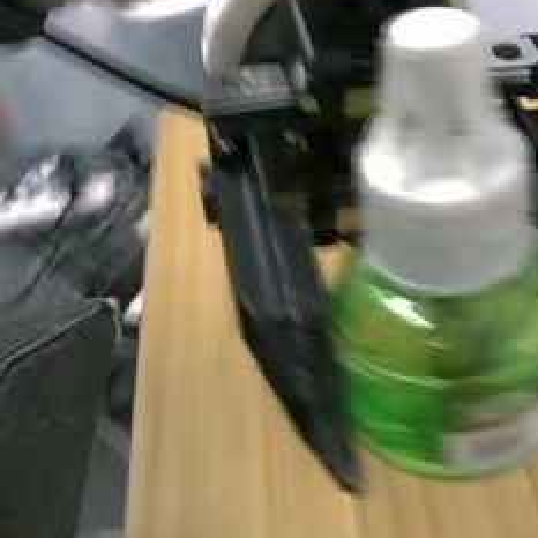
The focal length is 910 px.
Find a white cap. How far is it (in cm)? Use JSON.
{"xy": [444, 165], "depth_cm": 13.5}
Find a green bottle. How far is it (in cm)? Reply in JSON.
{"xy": [458, 322], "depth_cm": 14.8}
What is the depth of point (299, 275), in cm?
16.8
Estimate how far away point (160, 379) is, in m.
0.459
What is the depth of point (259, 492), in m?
0.400
